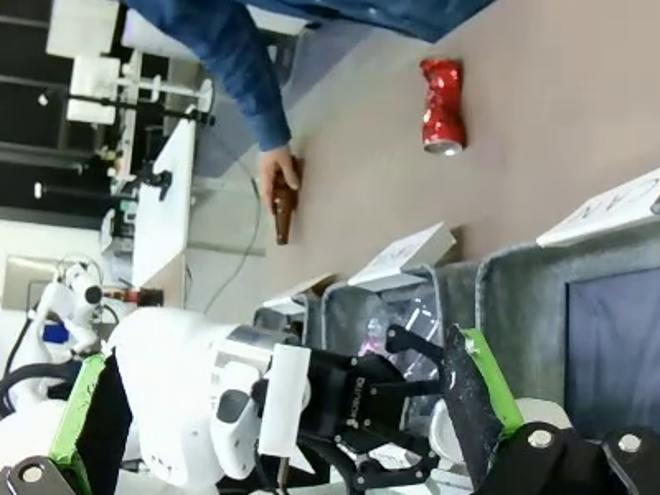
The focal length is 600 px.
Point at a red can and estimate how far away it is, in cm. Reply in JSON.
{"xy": [441, 106], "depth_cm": 75.3}
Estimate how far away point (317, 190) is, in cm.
116.5
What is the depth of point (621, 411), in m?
0.470
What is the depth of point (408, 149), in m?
0.882
